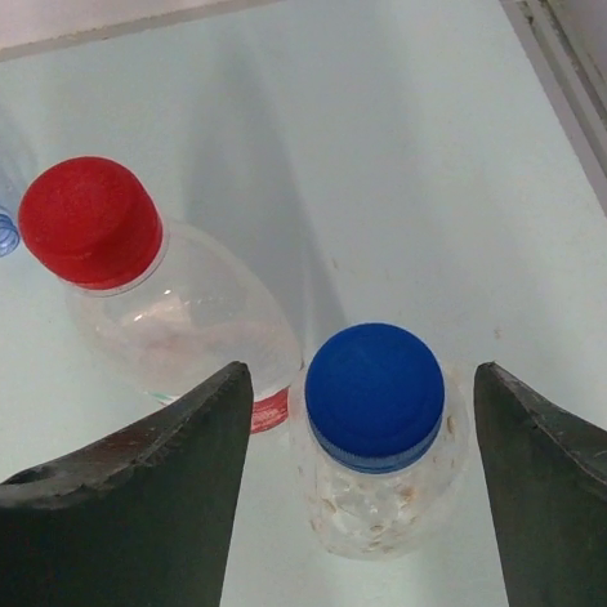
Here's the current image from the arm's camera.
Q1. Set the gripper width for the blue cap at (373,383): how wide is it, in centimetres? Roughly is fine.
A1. Close to 3 centimetres.

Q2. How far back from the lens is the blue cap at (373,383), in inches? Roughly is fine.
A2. Estimated at 5 inches.

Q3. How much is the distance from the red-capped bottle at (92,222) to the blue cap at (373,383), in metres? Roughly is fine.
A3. 0.08 metres or so.

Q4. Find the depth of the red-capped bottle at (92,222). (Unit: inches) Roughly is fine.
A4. Close to 5 inches.

